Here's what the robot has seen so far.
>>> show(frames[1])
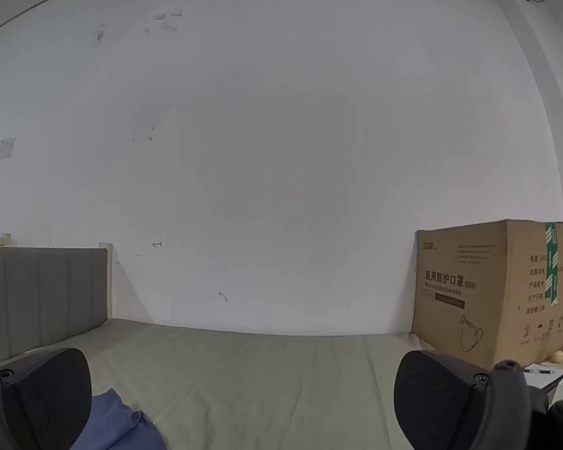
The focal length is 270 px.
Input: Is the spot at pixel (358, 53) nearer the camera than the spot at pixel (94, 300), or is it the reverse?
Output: The spot at pixel (94, 300)
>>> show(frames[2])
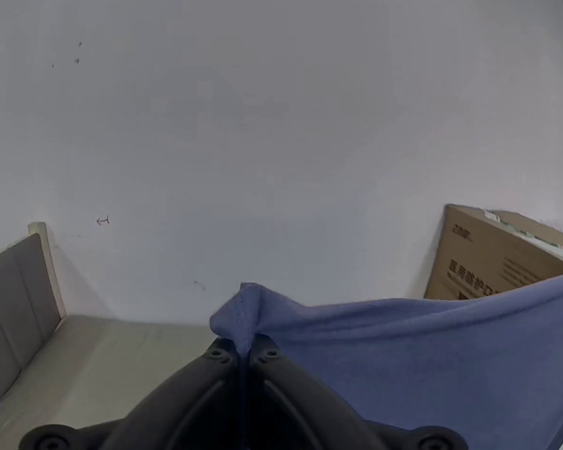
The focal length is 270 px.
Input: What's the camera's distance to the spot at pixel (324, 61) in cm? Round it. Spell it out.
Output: Seventy-five centimetres
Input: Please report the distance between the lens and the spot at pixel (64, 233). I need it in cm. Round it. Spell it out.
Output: Seventy-six centimetres
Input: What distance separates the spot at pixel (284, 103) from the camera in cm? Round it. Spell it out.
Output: Seventy-seven centimetres
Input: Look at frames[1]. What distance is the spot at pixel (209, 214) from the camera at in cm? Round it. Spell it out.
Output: One hundred twenty-four centimetres
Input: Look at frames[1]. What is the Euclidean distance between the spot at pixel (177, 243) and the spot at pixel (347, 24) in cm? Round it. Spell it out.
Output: One hundred sixty-three centimetres
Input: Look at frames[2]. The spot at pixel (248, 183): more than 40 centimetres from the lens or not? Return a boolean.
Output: True
